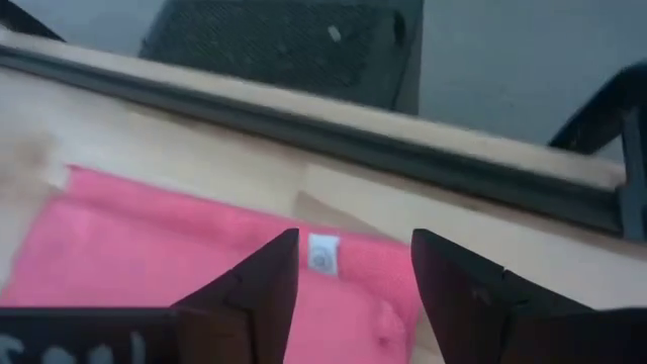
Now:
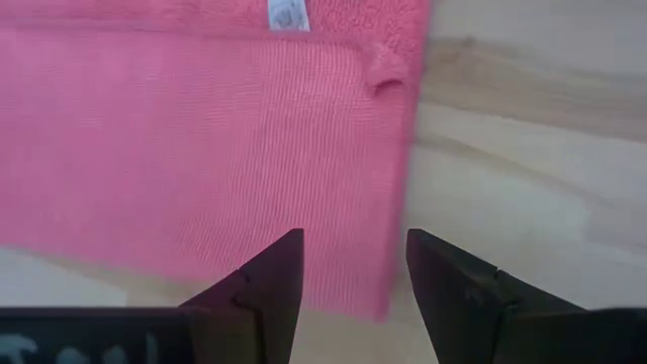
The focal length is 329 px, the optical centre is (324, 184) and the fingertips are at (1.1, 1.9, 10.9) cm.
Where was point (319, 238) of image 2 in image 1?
out of view
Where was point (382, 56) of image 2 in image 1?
[388, 313]
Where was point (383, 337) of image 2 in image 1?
out of view
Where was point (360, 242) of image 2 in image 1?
out of view
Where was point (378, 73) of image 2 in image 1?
[383, 328]
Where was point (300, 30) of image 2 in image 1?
[329, 272]
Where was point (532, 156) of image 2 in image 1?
out of view
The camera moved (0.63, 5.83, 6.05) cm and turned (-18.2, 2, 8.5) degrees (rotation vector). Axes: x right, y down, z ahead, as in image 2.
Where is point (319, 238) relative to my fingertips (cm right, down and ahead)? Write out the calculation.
In image 1: out of view, so can't triangulate
Estimated depth ≈ 16.0 cm
Right of the camera = (x − centre x) × depth ÷ focal length = (319 − 324) × 16.0 ÷ 329 = -0.2 cm
Down from the camera = (y − centre y) × depth ÷ focal length = (238 − 184) × 16.0 ÷ 329 = 2.6 cm
From the fingertips = (right, down, depth) − fingertips = (-0.2, 2.6, 16.0) − (1.1, 1.9, 10.9) = (-1.3, 0.7, 5.1) cm
Would the fingertips close on that exact spot? no
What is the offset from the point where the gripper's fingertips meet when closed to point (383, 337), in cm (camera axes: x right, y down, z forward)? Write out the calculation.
In image 1: out of view, so can't triangulate
Estimated depth ≈ 15.4 cm
Right of the camera = (x − centre x) × depth ÷ focal length = (383 − 324) × 15.4 ÷ 329 = 2.8 cm
Down from the camera = (y − centre y) × depth ÷ focal length = (337 − 184) × 15.4 ÷ 329 = 7.2 cm
From the fingertips = (right, down, depth) − fingertips = (2.8, 7.2, 15.4) − (1.1, 1.9, 10.9) = (1.7, 5.3, 4.5) cm
Would the fingertips close on that exact spot? no
